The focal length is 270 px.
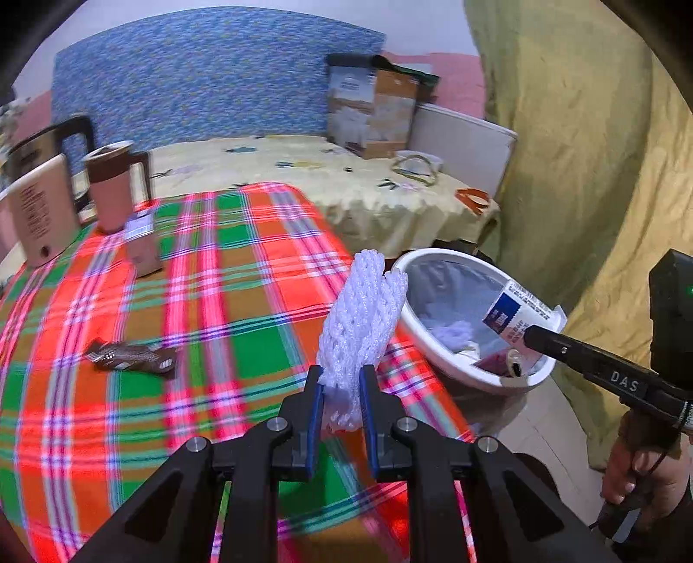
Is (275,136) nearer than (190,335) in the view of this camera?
No

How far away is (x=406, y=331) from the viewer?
0.820 ft

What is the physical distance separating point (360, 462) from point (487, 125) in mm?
1315

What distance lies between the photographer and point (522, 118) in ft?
2.282

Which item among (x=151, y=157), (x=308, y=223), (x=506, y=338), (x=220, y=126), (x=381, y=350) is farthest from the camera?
(x=220, y=126)

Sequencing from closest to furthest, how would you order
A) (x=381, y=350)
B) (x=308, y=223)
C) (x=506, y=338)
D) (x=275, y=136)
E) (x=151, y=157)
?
(x=381, y=350) < (x=506, y=338) < (x=308, y=223) < (x=151, y=157) < (x=275, y=136)

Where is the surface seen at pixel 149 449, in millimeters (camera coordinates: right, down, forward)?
(-130, 97, 122)

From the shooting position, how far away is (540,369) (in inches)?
9.15

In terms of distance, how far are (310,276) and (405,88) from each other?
4.264 ft

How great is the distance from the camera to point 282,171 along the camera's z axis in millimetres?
798

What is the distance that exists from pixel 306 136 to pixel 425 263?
1.363 m

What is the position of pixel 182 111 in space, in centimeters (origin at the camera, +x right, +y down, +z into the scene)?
(-80.8, -96.2, 89.0)

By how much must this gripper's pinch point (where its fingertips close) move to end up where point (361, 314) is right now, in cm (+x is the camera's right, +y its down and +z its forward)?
(0.9, -2.9, 0.6)

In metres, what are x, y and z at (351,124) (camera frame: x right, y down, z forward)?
(0.040, -0.922, 1.153)

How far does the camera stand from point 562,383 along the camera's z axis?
0.850 m

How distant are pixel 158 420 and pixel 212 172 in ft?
2.843

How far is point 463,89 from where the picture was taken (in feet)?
3.003

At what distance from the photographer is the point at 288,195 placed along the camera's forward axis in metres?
0.445

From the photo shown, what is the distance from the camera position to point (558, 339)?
144 millimetres

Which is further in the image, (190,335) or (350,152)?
(350,152)

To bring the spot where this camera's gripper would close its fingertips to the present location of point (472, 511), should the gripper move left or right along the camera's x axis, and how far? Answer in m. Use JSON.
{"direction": "right", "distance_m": 0.037}

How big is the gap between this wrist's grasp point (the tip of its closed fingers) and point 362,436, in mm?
67

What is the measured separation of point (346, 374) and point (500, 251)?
1.150 metres

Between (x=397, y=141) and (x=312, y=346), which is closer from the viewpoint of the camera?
(x=312, y=346)

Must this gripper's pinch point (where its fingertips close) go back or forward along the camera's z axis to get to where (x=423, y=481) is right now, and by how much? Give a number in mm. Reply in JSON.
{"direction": "back", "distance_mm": 78}

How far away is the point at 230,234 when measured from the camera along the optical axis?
319 mm

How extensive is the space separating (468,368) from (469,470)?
172mm
